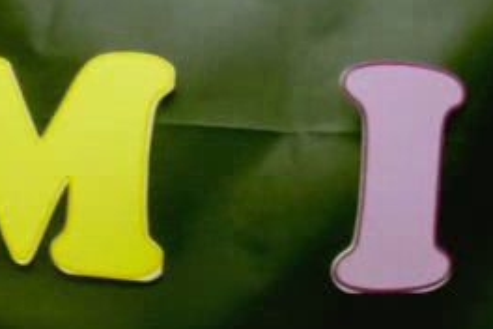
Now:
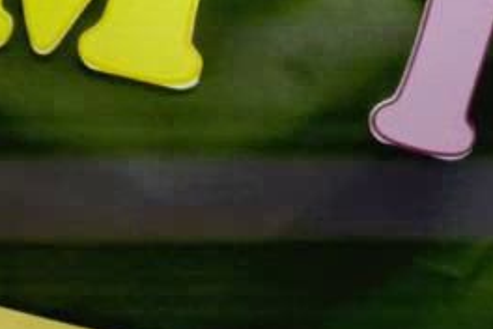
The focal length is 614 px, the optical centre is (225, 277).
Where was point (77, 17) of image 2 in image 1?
[45, 228]
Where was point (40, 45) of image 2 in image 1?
[19, 257]
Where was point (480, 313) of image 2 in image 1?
out of view
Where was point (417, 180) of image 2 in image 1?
[402, 317]
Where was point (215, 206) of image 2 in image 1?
out of view
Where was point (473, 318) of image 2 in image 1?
out of view
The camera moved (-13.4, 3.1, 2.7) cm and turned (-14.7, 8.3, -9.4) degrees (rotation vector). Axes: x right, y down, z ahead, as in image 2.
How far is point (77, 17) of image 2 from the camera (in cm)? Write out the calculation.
Same point in image 1: (45, 228)
Lens distortion: too large to triangulate
Estimated depth ≈ 67.3 cm
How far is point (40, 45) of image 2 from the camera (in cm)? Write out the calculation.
Same point in image 1: (19, 257)
Lens distortion: too large to triangulate
Estimated depth ≈ 68.3 cm
